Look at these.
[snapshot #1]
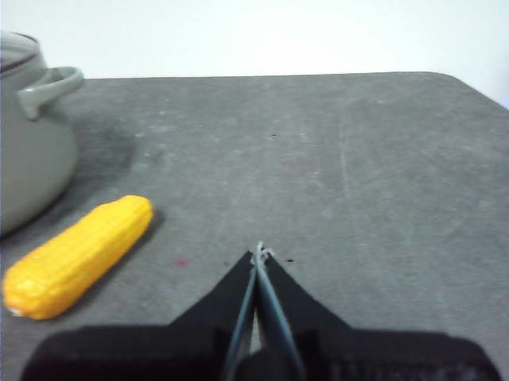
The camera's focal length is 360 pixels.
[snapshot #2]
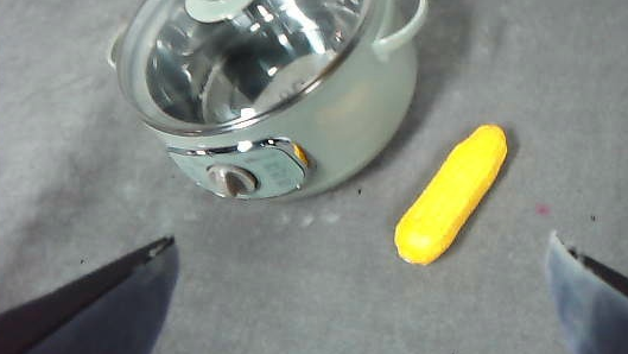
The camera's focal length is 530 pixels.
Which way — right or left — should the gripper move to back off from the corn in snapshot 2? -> left
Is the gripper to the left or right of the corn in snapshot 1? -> right
